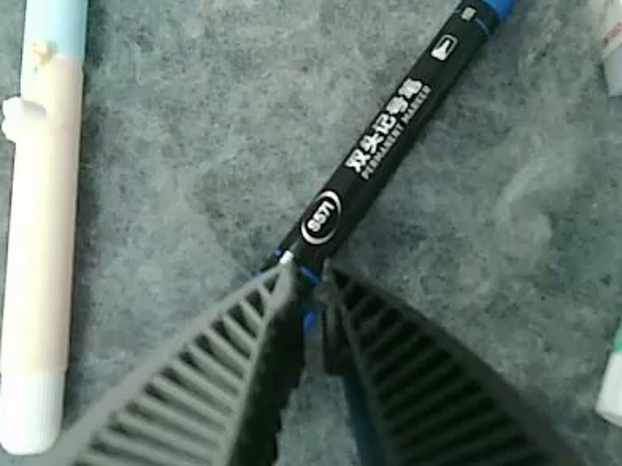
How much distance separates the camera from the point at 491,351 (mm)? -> 156
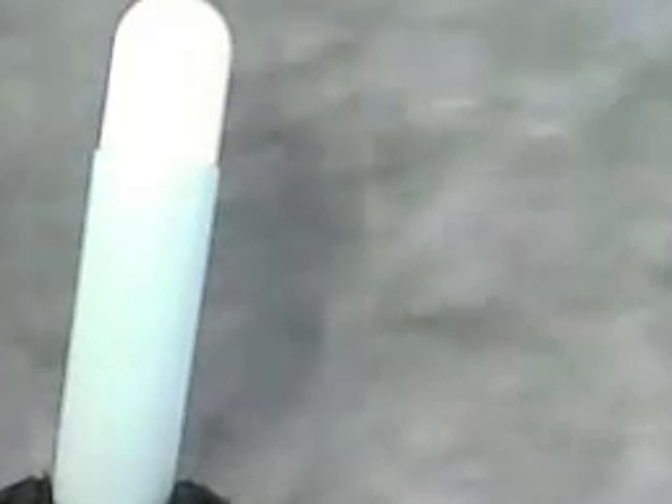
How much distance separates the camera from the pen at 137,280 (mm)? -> 112
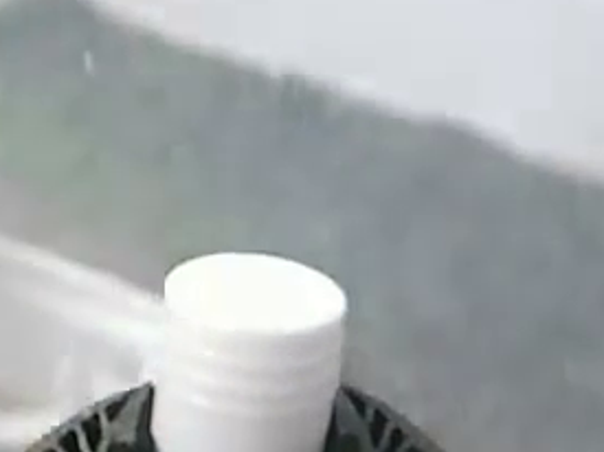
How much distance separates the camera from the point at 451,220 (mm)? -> 559
